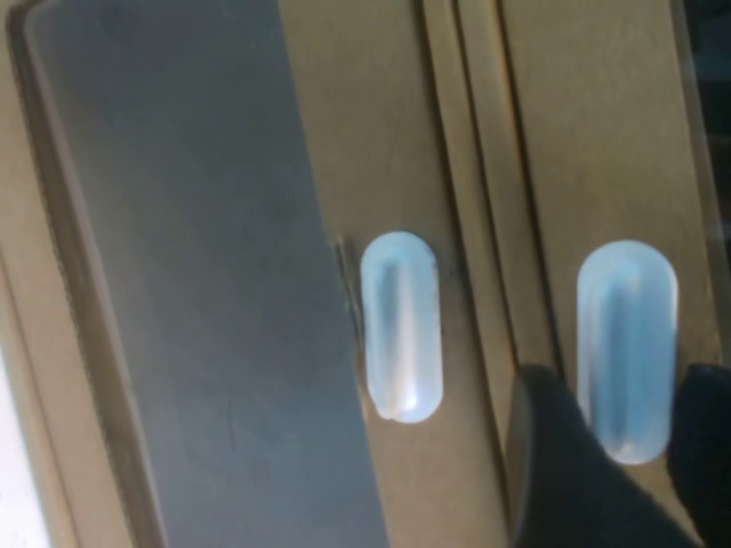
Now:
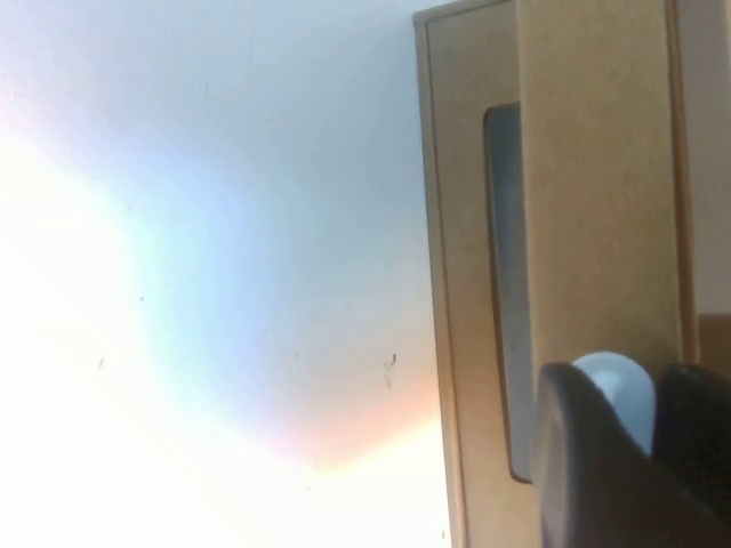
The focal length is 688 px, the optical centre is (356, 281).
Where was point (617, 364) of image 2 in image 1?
moved
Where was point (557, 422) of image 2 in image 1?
on the gripper
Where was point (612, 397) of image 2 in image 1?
moved
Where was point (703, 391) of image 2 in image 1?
on the gripper
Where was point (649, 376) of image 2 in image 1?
moved
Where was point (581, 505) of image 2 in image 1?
on the gripper
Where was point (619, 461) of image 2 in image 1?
on the gripper
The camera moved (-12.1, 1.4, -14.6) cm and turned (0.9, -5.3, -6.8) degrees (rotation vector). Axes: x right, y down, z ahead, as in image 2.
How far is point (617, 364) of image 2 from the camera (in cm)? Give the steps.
Match in image 1: it moved, so can't triangulate
Depth by eye ≈ 11.7 cm
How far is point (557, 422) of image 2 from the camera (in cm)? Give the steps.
Match in image 1: it moves with the camera, so can't triangulate
Depth by eye ≈ 9.2 cm
